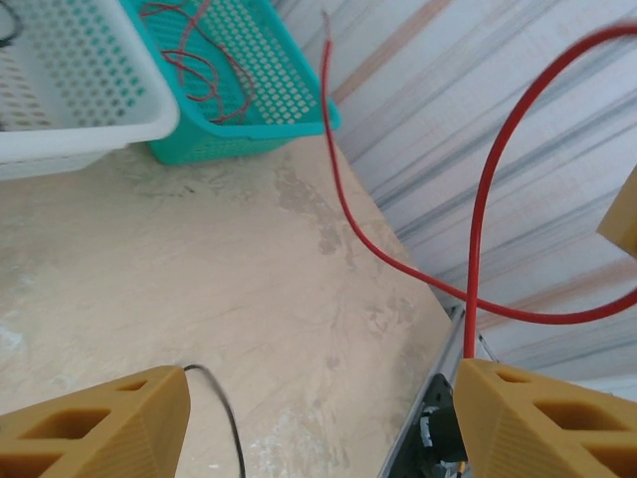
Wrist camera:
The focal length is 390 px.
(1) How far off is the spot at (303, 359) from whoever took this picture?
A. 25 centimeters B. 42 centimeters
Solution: B
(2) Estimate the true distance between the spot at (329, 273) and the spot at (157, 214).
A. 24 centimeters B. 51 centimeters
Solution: A
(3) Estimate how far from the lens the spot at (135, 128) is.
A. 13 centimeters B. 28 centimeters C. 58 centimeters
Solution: B
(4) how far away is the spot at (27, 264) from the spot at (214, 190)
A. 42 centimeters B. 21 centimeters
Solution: B
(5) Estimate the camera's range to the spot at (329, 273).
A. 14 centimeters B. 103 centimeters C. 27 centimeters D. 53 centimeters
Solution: D
